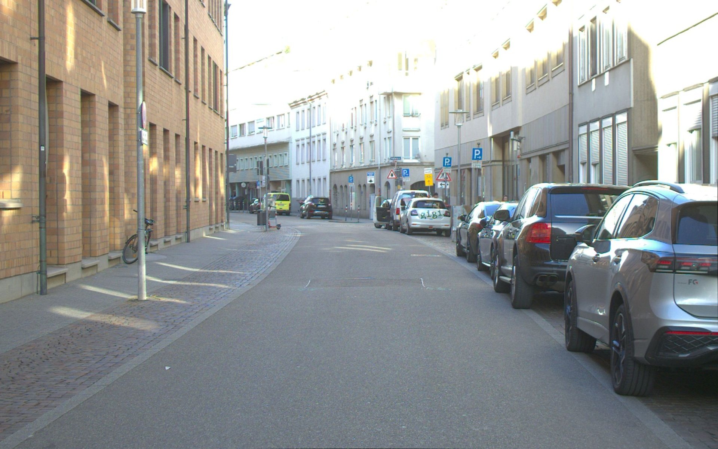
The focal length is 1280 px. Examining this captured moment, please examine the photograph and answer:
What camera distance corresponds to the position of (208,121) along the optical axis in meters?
47.1

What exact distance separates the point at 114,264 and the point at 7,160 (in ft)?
22.4

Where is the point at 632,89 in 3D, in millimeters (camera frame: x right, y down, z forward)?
(5816, -2720, 26999)

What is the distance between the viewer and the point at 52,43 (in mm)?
19845

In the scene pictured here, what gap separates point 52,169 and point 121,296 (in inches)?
88.5

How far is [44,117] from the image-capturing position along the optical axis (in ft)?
65.0

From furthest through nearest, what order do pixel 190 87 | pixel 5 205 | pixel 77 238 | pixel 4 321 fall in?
pixel 190 87, pixel 77 238, pixel 5 205, pixel 4 321

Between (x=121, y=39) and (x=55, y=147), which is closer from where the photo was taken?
(x=55, y=147)

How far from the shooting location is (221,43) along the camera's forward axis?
5206cm

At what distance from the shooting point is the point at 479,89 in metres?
58.4

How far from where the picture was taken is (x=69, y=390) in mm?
10242

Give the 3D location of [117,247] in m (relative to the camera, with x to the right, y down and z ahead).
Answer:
(-4.89, 0.56, 26.22)

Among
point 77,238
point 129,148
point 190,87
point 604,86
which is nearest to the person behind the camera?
point 77,238

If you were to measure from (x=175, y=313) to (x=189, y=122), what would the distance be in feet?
80.7

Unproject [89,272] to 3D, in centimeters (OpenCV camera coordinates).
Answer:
(-481, 95, 2304)

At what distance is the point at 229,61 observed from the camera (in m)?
56.5

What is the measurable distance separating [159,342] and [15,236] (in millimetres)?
5900

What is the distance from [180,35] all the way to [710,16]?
21255mm

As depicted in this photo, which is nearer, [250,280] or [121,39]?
[250,280]

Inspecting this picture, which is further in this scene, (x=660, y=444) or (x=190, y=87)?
(x=190, y=87)

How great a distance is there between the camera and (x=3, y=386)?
34.5 feet

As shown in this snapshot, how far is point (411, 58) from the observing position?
259 feet

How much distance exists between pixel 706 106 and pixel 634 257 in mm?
12193
